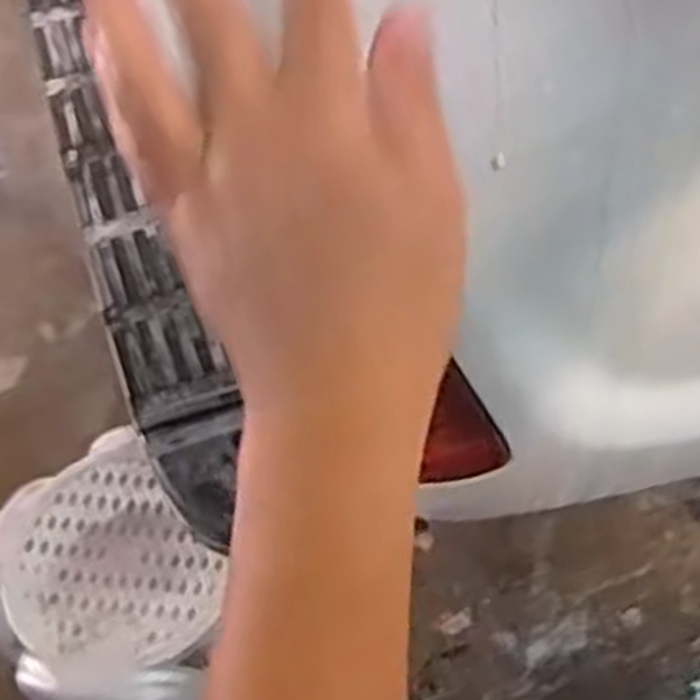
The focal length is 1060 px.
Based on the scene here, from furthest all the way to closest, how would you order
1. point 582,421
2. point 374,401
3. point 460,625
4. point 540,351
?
1. point 460,625
2. point 582,421
3. point 540,351
4. point 374,401

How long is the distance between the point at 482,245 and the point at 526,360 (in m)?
0.12

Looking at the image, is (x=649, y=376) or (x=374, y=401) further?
(x=649, y=376)

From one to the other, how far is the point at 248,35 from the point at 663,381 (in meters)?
0.43

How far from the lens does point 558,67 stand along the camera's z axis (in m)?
0.43

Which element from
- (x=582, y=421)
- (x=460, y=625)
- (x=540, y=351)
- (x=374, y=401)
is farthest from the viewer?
(x=460, y=625)

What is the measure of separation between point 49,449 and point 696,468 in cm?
136.6

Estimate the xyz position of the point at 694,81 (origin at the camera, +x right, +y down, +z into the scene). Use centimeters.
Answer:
(14.7, -11.5, 44.5)

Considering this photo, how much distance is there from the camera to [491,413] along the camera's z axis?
0.66 metres

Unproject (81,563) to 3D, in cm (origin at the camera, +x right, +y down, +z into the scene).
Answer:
(-29.5, 24.2, 124.2)

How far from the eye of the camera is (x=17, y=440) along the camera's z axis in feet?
6.34

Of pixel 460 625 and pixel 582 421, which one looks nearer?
pixel 582 421

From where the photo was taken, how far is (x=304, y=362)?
0.33 m

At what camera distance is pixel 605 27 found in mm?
414

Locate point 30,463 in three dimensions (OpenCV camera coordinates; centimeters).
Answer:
(-54.0, 20.0, 193.3)

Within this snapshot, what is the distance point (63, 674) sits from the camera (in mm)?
1183

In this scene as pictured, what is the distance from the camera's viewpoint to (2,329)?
198.2 centimetres

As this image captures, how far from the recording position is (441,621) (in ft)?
4.99

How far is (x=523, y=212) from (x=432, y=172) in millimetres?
177

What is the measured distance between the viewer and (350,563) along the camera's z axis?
33.7cm

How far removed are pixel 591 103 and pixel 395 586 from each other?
22.6 cm

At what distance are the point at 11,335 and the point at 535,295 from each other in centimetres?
157.2
